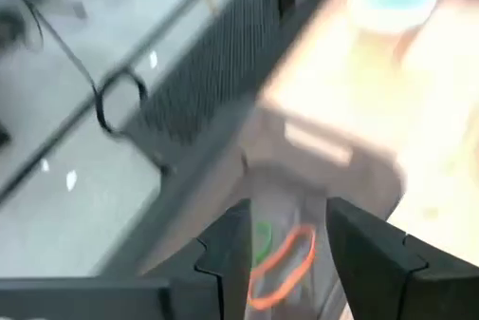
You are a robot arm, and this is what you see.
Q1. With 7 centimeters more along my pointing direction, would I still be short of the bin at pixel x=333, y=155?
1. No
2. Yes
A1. 2.

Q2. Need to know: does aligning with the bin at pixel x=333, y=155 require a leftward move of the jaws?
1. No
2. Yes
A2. 1.

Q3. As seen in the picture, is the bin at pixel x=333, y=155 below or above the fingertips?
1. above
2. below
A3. 1.

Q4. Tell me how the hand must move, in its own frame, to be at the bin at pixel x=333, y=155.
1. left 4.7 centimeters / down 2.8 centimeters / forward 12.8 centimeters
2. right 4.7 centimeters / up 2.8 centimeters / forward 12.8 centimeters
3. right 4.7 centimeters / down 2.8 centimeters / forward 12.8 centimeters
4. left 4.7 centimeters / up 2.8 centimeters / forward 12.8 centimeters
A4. 3.

